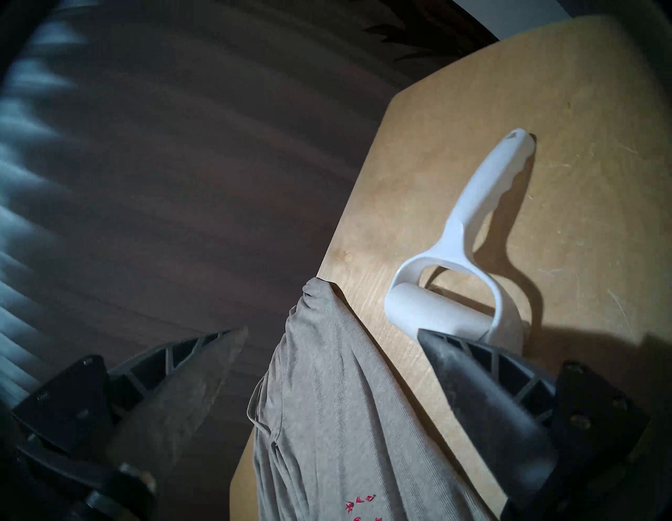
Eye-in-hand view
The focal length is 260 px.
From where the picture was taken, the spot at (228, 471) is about 147 cm away.
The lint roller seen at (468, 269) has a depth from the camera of 16 cm.
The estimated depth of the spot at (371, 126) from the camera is 108 cm.
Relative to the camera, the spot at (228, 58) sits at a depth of 88 cm.
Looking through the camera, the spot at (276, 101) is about 97 cm away.
